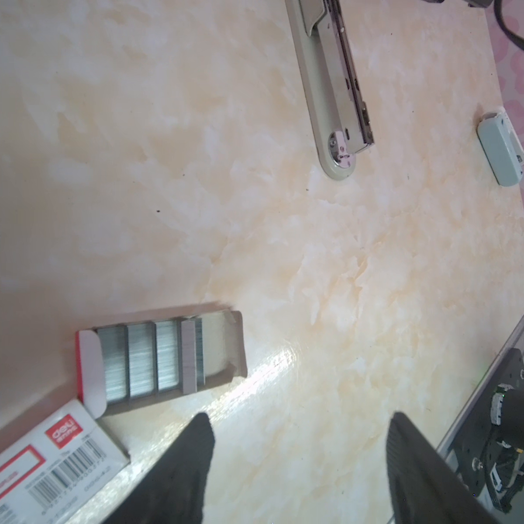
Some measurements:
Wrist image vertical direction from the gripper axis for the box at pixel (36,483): down
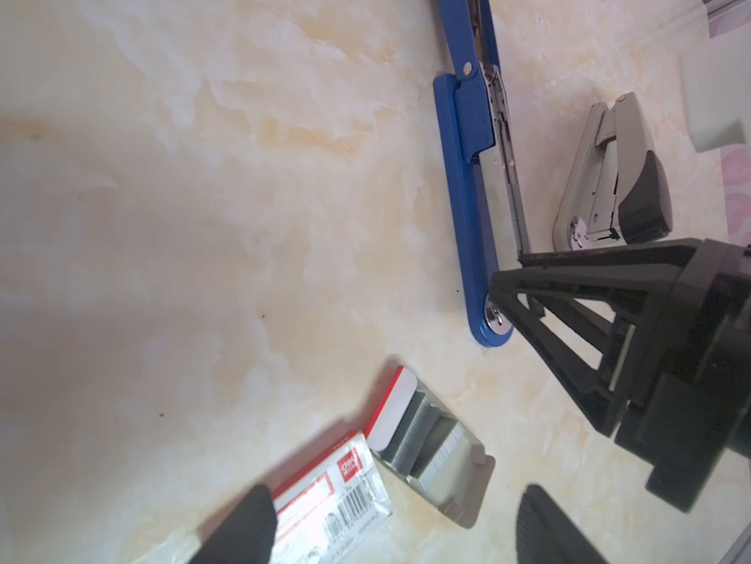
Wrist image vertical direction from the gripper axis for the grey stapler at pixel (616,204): up
